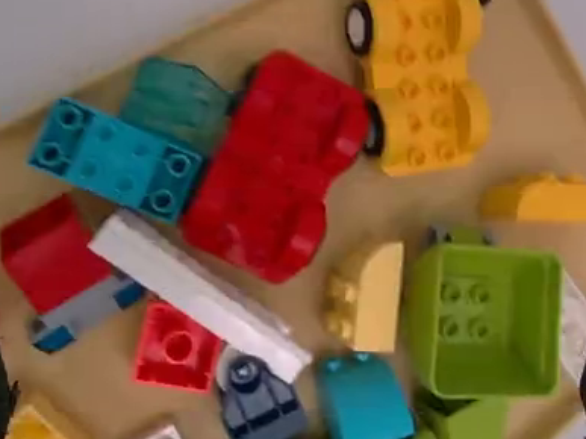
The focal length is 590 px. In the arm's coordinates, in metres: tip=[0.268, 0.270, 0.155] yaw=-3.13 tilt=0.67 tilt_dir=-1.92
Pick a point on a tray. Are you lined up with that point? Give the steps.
Tray: pixel (538, 108)
Where the gripper would land if lowered vertically: (196, 298)
Gap right in the image ≈ 0.194 m
Gap up in the image ≈ 0.096 m
Image right, in the arm's axes = (cos(yaw), sin(yaw)) = (cos(-3.13), sin(-3.13)) = (-1.000, -0.012)
Image up, in the arm's axes = (-sin(yaw), cos(yaw)) = (0.012, -1.000)
Move = gap right · image right + gap up · image up = 0.194 · (-1.000, -0.012) + 0.096 · (0.012, -1.000) = (-0.193, -0.098) m
Goal = tip + move = (0.268, 0.270) + (-0.193, -0.098) = (0.075, 0.172) m
Distance to move = √((-0.193)² + (-0.098)²) = 0.216 m
Lined up (within 0.02 m)? 0.216 ≥ 0.02, so no
